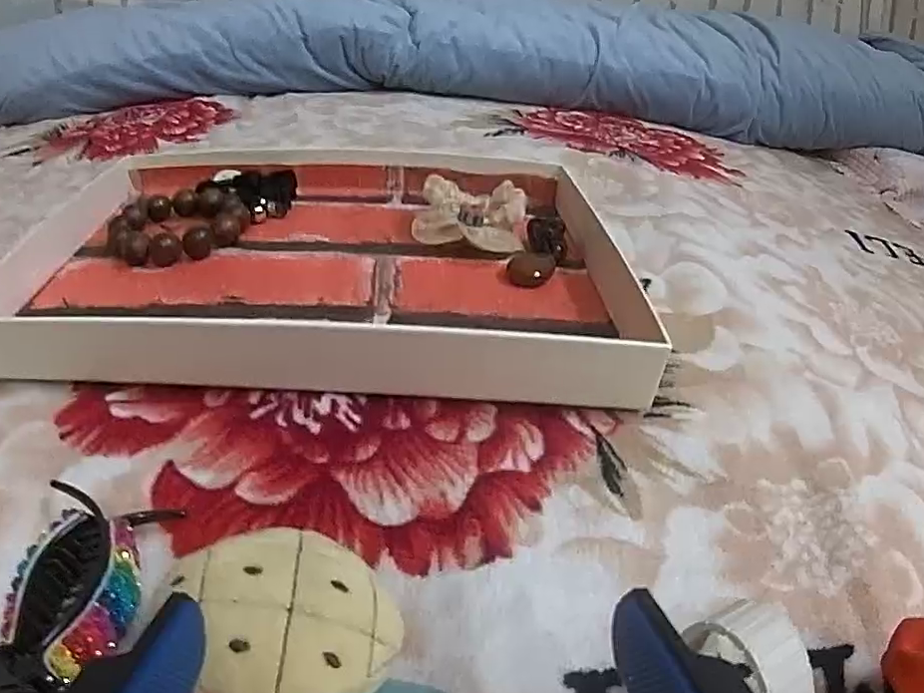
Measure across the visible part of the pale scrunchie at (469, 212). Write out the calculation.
True size: about 6.2 cm
Edges: (425, 206), (527, 221)
Size in the image = sqrt((527 - 425)^2 + (221 - 206)^2) = 103 px
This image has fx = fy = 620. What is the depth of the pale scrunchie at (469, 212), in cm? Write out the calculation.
Distance from the camera = focal length * true size / size in the image = 620 * 6.2 / 103 = 37.3 cm
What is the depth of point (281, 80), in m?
0.716
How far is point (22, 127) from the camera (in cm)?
70.4
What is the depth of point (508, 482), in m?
0.221
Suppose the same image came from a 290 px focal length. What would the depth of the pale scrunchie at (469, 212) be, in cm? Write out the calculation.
Distance from the camera = focal length * true size / size in the image = 290 * 6.2 / 103 = 17.5 cm
